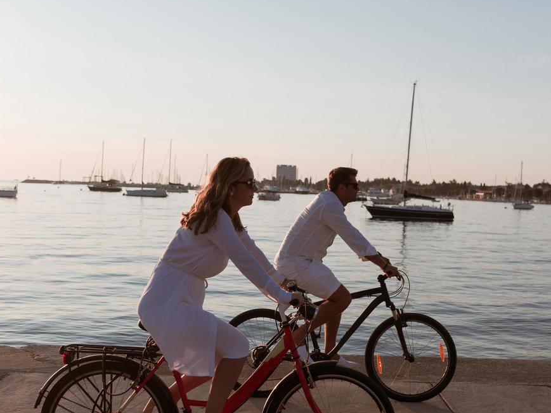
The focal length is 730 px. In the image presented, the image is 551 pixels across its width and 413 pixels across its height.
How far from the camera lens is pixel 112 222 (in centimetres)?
6551

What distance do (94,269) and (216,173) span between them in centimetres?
2353

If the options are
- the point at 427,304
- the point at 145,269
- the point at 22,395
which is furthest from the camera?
the point at 145,269

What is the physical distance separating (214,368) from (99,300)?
50.6 ft

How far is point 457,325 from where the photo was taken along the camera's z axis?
55.4ft

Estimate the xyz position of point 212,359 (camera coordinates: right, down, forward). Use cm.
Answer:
(-33, 80, 377)

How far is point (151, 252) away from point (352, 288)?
46.6 ft

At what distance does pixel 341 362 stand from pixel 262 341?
2.18 ft

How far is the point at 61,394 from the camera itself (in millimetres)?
3887

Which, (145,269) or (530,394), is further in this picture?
(145,269)

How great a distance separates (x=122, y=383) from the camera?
12.7 feet

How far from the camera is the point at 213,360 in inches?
149

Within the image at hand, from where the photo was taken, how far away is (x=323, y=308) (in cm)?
567

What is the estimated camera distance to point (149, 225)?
62904mm

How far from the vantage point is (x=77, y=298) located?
18884 millimetres

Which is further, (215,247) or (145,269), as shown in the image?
(145,269)

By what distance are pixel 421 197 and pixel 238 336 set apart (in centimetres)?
7613

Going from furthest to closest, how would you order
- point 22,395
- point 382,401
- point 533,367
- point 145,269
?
point 145,269 > point 533,367 > point 22,395 > point 382,401

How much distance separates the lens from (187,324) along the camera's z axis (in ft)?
12.3

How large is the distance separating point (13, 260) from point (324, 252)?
2482 cm

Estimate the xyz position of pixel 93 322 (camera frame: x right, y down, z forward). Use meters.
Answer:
(-3.83, 2.44, 15.34)

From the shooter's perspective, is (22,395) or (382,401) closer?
(382,401)

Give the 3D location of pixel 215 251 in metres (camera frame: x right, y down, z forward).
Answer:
(-0.32, 0.24, 3.89)
